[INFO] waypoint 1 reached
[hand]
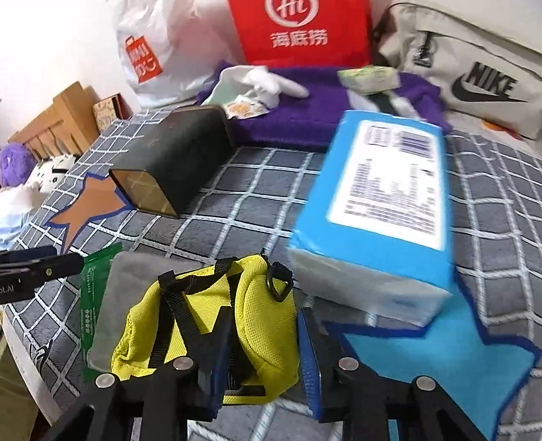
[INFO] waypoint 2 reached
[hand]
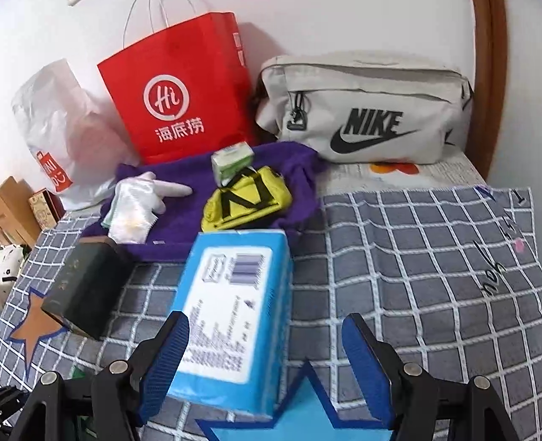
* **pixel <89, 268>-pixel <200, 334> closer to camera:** Pixel <200, 334>
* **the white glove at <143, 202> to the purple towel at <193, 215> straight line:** 82 millimeters
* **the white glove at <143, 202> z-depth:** 356 millimeters
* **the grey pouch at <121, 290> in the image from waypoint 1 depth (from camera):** 188 millimeters
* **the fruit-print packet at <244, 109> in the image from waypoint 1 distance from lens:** 340 millimeters
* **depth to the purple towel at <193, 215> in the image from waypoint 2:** 370 millimeters
